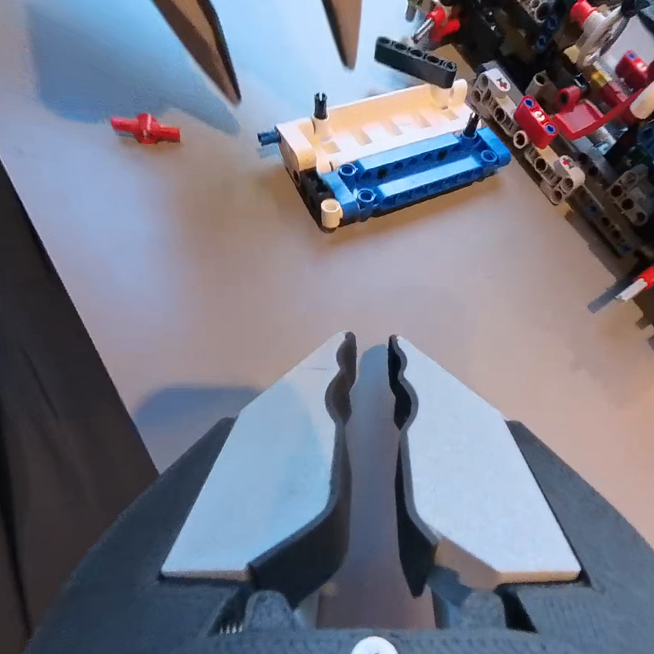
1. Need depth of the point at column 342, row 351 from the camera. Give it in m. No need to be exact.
0.12 metres.
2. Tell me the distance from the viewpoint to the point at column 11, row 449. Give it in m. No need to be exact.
0.21 metres.
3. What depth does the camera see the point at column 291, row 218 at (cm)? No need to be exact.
18 centimetres.
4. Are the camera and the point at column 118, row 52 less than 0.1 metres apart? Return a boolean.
False
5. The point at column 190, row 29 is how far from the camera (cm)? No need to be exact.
16 centimetres.
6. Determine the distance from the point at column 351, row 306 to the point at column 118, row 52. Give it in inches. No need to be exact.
6 inches.
